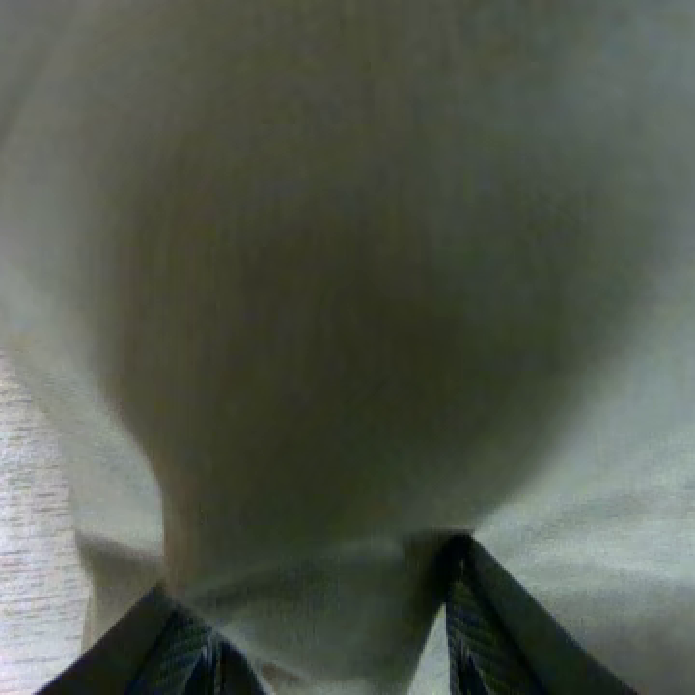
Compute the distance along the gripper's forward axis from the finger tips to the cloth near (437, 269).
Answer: That'd be 0.021 meters.
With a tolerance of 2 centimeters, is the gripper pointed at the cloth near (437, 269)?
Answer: Nope
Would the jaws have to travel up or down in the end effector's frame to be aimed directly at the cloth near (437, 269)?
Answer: It's up.
